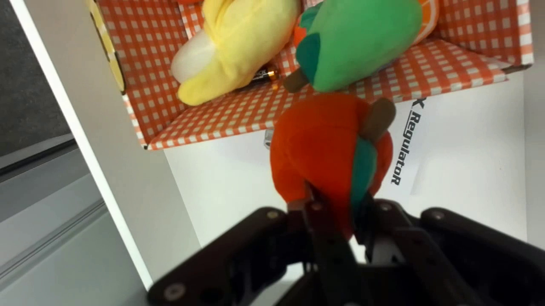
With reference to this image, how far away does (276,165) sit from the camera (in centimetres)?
15.9

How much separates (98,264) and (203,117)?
29.2 centimetres

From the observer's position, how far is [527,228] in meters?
0.300

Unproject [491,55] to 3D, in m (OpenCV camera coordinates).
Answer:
(0.135, -0.061, 0.194)

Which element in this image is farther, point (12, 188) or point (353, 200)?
point (12, 188)

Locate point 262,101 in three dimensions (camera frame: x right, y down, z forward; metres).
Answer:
(-0.009, -0.042, 0.253)

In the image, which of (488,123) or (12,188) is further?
(12,188)

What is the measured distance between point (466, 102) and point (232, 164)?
0.797 feet

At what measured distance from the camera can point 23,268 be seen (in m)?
0.333

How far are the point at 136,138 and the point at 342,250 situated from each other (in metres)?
0.309

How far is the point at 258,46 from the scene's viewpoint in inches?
9.78

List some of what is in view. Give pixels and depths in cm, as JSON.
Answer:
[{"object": "printed paper", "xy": [419, 144], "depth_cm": 30.0}, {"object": "orange slice", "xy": [428, 16], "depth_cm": 22.3}, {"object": "yellow plush", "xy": [251, 42], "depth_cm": 24.5}, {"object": "green plush toy", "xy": [371, 42], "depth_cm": 17.8}]

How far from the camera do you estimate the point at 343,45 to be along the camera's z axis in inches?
7.10

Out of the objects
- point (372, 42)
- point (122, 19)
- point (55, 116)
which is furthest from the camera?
point (55, 116)

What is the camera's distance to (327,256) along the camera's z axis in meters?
0.090

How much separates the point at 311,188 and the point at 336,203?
0.013m

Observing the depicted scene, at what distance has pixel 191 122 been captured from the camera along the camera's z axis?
262 millimetres

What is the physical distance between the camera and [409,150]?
0.304 meters
